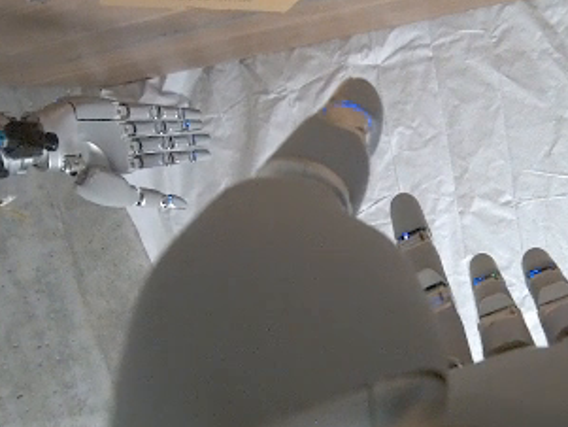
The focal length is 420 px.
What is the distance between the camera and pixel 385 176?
0.878 m

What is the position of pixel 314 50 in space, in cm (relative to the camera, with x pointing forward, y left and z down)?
(90.7, -7.0, -30.8)

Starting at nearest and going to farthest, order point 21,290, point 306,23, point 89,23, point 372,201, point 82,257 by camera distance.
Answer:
1. point 89,23
2. point 306,23
3. point 372,201
4. point 21,290
5. point 82,257

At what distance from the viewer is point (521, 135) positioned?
711mm

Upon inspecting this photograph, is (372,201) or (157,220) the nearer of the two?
(372,201)

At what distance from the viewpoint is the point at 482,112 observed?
74.7 centimetres

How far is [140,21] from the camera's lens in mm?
684

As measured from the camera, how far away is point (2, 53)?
2.698ft

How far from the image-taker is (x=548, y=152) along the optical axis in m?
0.689

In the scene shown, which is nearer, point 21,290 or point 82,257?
point 21,290

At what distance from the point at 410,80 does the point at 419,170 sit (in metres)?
0.165

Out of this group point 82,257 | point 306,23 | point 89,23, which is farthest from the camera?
point 82,257

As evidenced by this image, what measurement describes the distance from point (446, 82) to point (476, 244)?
0.305 metres

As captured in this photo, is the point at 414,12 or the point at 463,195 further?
the point at 463,195

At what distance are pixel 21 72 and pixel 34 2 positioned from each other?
42.5 cm

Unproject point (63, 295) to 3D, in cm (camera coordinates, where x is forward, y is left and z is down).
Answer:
(112.5, 46.8, 17.7)

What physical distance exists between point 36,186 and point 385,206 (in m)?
0.754

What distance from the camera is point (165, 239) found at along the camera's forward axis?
1.246m

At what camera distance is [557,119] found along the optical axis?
67.2cm

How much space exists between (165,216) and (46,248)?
24.5cm

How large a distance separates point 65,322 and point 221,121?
0.544m

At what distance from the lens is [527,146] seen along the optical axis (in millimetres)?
708

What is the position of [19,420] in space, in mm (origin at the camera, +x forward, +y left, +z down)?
(1031, 512, 395)
